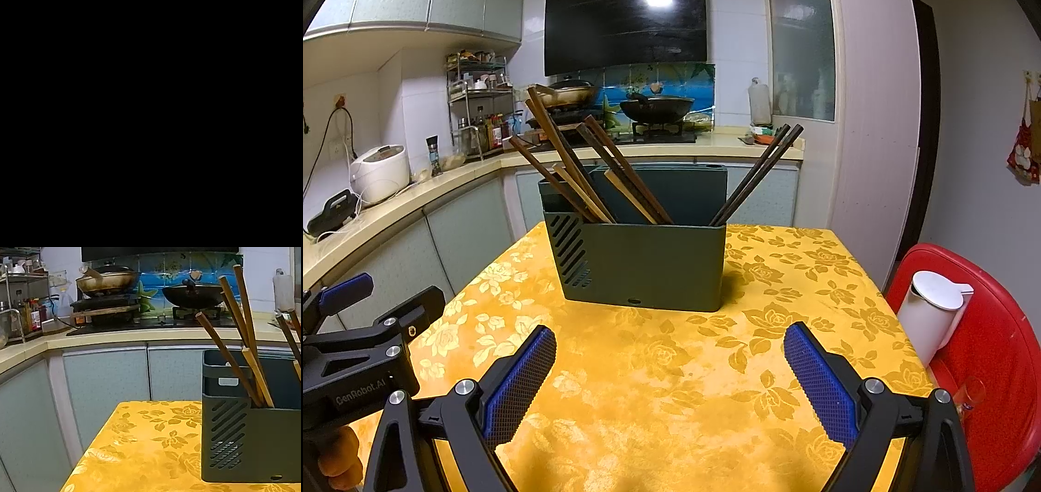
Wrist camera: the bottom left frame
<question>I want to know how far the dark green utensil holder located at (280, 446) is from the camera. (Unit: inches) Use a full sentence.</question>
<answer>Relative to the camera, the dark green utensil holder located at (280, 446) sits at a depth of 11.2 inches.</answer>
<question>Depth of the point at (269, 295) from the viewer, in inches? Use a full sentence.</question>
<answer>The distance between the lens and the point at (269, 295) is 54.9 inches.</answer>
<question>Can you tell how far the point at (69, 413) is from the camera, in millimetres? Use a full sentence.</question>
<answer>The point at (69, 413) appears at a camera distance of 1167 millimetres.</answer>
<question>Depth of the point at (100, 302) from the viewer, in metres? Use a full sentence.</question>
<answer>The distance between the lens and the point at (100, 302) is 1.139 metres.</answer>
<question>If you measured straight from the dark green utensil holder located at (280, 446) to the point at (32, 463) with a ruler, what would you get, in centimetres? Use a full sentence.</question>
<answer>In the real scene, the dark green utensil holder located at (280, 446) and the point at (32, 463) are separated by 93.5 centimetres, point to point.</answer>
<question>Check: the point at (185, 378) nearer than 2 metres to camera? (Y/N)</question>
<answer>Y</answer>
